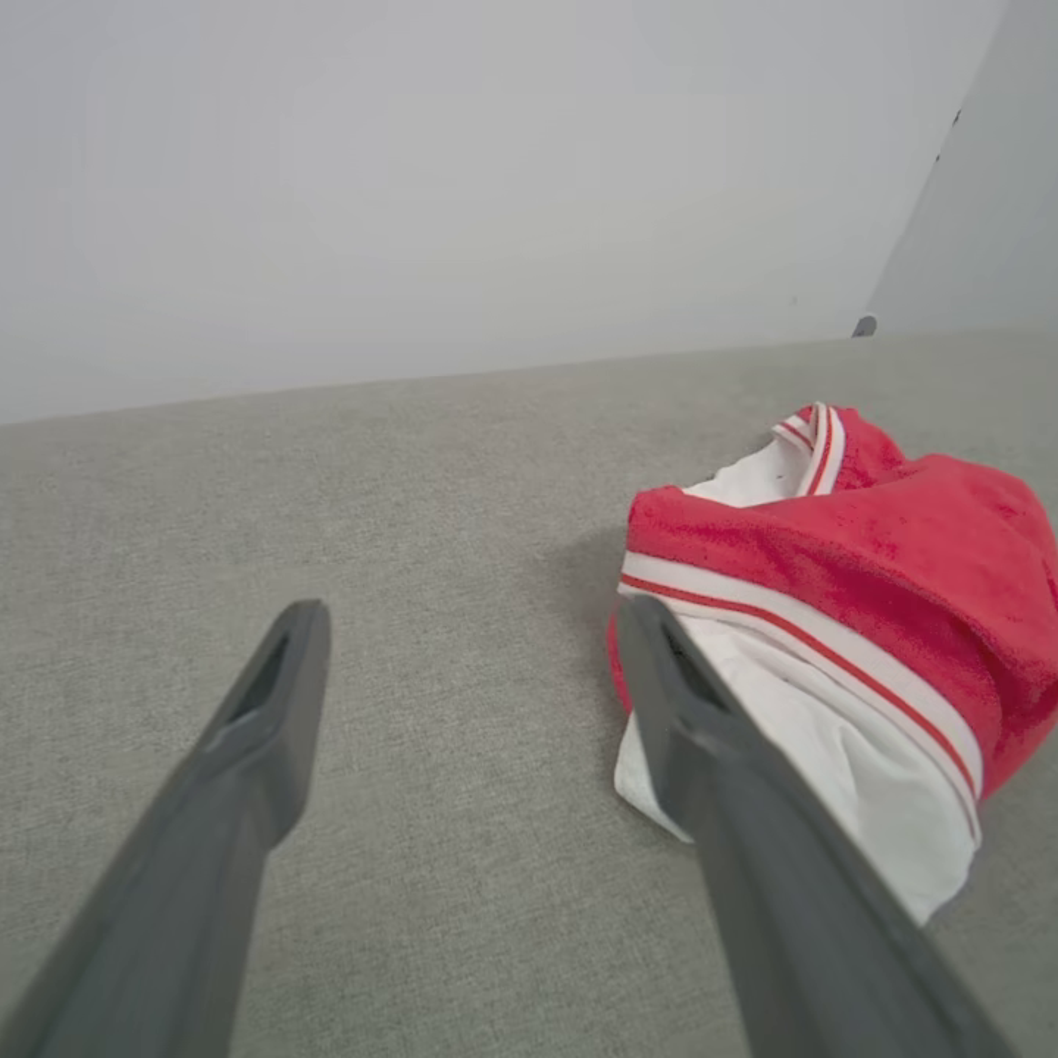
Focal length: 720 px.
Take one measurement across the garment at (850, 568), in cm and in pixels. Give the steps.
Physical span ≈ 18.6 cm
Endpoints: (748, 455), (1023, 760)
Span in the image = √((1023 − 748)² + (760 − 455)²) = 411 px
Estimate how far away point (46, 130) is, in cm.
41.8
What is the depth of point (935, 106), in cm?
64.4
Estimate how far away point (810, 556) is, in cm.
24.8
